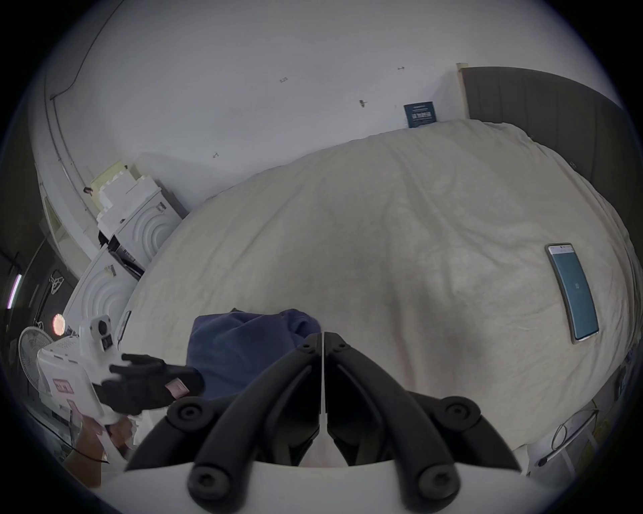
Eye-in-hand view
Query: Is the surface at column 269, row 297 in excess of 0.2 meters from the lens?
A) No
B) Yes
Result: B) Yes
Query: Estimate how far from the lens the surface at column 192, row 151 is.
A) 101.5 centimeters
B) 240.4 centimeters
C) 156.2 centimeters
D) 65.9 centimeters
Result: A) 101.5 centimeters
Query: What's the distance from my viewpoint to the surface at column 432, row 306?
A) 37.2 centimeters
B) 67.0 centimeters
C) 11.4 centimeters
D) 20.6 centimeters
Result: D) 20.6 centimeters
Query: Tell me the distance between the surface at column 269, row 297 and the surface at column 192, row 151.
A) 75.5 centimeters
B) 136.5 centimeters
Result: B) 136.5 centimeters
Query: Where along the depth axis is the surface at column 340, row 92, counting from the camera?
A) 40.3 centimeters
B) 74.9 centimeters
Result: B) 74.9 centimeters
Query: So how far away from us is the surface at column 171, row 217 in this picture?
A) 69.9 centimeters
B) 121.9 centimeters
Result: B) 121.9 centimeters
